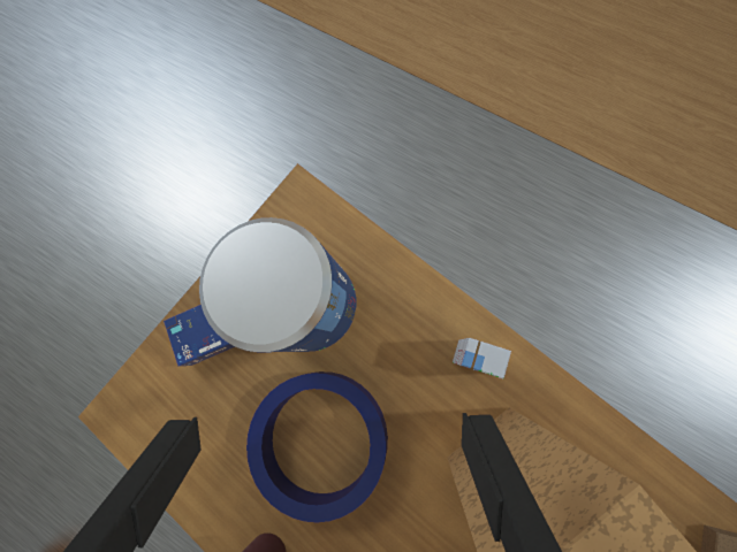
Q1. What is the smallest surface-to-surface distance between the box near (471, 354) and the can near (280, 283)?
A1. 0.080m.

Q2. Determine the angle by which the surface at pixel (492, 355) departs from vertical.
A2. 90°.

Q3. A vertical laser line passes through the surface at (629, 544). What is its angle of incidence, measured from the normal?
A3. 0°.

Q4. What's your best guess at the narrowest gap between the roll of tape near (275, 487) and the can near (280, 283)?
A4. 0.016m.

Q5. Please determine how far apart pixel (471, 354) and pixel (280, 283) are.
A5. 0.122m.

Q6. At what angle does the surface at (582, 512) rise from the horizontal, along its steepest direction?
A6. 90°.

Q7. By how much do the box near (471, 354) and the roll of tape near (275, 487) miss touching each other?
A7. 0.063m.

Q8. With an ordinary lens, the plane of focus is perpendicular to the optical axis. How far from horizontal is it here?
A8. 11°.

